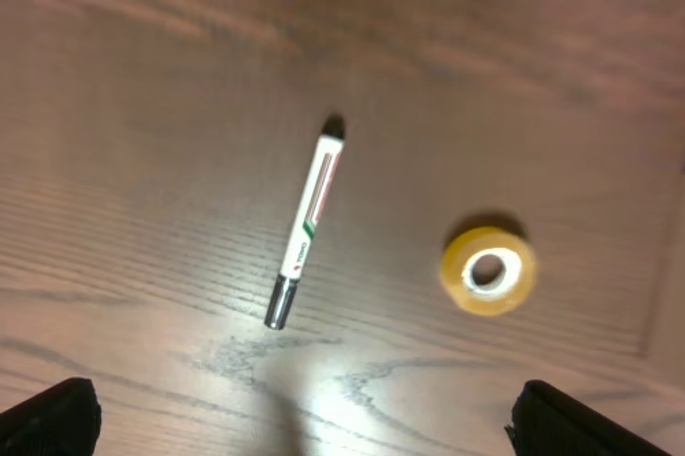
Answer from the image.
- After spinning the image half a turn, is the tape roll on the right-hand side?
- no
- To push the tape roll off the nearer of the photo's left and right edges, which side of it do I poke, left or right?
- left
